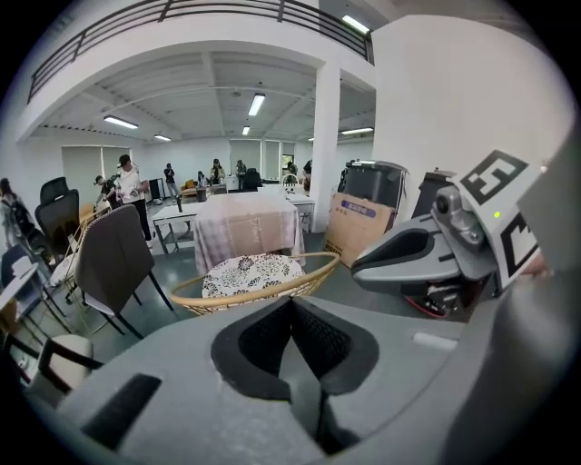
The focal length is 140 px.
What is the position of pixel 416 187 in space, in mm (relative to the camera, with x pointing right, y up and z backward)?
(1560, 526, -1315)

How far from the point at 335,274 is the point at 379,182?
99.2 cm

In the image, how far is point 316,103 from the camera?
55.53 inches

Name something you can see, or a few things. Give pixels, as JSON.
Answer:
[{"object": "mezzanine railing", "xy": [200, 11]}]

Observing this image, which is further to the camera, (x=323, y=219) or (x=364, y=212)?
(x=323, y=219)

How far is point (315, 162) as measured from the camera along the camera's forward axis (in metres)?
1.701

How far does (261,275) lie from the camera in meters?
0.589

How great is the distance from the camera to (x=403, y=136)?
4.203ft

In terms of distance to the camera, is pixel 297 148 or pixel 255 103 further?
pixel 297 148

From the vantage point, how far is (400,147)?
137.0 cm

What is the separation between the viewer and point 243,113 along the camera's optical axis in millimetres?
3204

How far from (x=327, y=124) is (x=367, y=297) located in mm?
1887

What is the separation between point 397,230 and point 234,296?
24.3 cm

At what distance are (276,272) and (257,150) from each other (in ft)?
19.920

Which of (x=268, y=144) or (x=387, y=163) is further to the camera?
(x=268, y=144)

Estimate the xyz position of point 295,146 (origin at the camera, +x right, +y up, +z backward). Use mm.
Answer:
(208, 3701, -5554)

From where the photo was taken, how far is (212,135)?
440.8 cm

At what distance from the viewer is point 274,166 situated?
225.04 inches
